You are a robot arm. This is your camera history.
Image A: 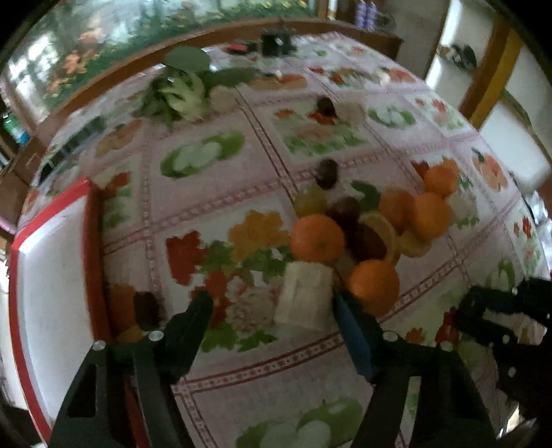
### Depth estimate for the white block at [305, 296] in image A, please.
I'd say 10.6 centimeters.

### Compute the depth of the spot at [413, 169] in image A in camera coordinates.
Depth: 17.5 centimeters.

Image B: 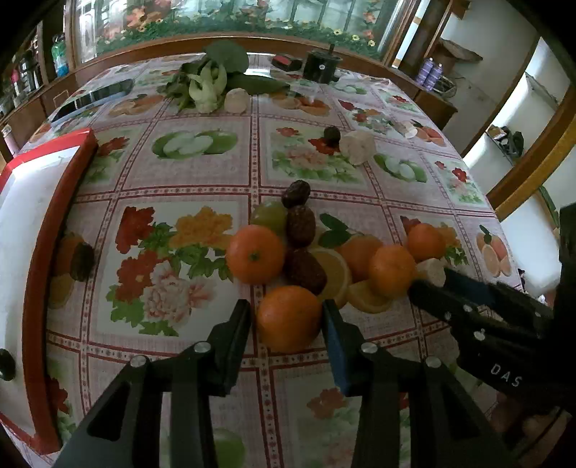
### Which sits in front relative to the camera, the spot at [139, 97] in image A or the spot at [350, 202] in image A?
It's the spot at [350, 202] in image A.

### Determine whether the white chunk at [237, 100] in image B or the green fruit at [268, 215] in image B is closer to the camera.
The green fruit sits closer.

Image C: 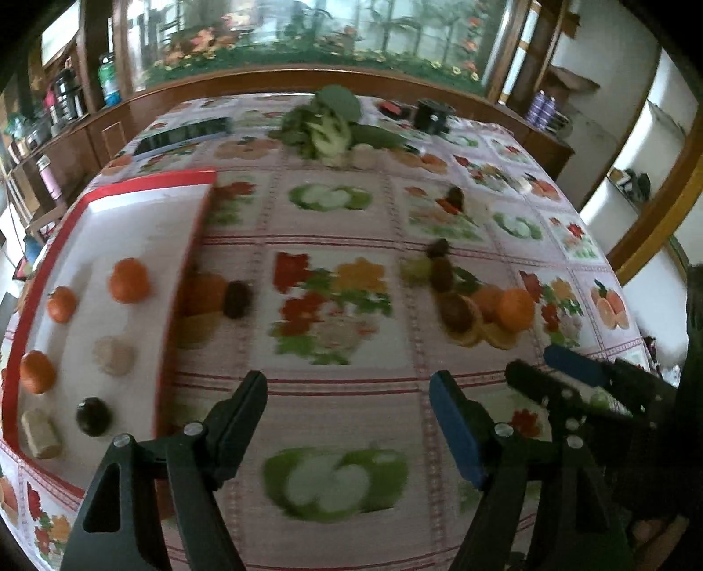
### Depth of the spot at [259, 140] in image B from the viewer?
It's about 20.0 centimeters away.

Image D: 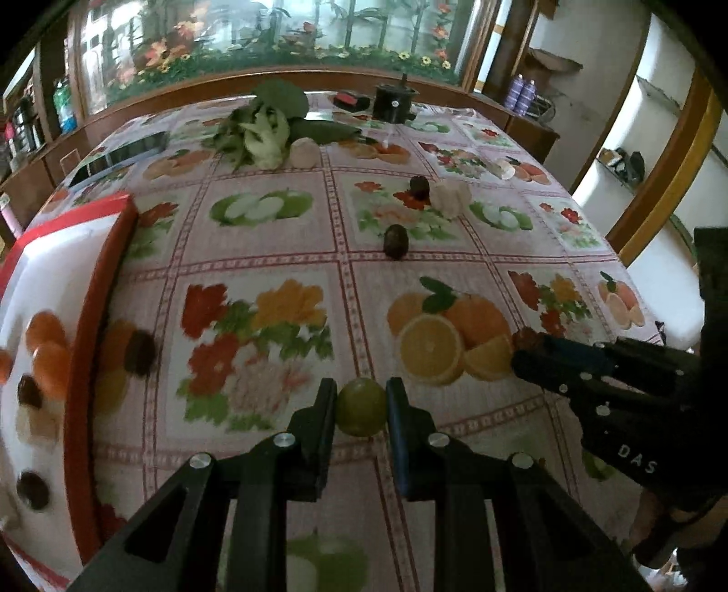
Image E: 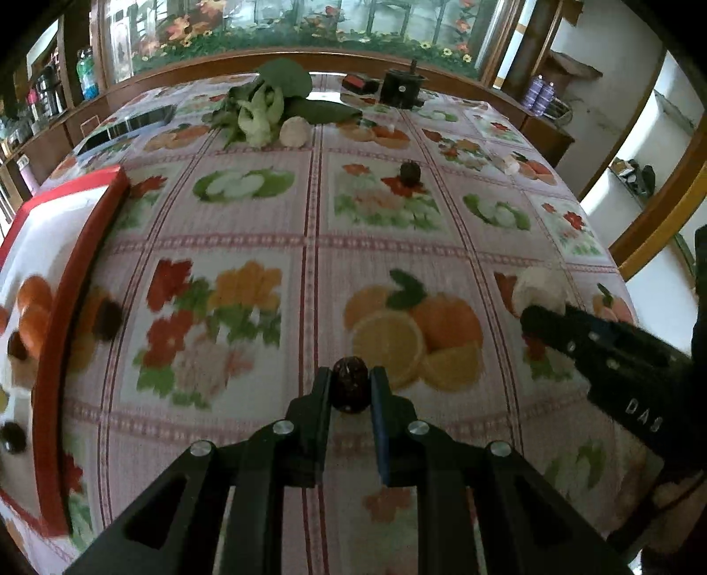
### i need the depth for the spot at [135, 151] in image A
Depth: 19.2 centimeters.

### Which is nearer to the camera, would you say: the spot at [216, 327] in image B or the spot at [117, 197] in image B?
The spot at [216, 327] in image B, I think.

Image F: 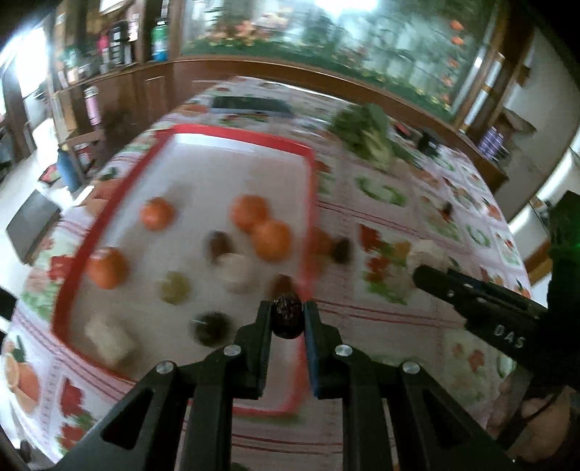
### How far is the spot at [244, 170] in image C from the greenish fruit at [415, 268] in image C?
About 22.6 centimeters.

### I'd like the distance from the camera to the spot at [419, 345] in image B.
Approximately 13.4 centimeters.

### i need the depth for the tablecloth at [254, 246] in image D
Roughly 18.1 centimeters from the viewpoint.

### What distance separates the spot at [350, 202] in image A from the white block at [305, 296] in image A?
Best guess: 6.6 centimeters.

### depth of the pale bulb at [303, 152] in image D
It's roughly 23.0 centimeters from the lens.

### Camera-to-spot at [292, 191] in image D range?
Close to 22.1 centimeters.

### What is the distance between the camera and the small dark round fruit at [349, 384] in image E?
10.4 centimeters, roughly.

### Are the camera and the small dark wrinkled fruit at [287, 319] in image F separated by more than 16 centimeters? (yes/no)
No

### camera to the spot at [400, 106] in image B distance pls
34.3 centimeters, roughly.

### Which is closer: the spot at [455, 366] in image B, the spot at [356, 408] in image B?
Should be the spot at [356, 408] in image B.

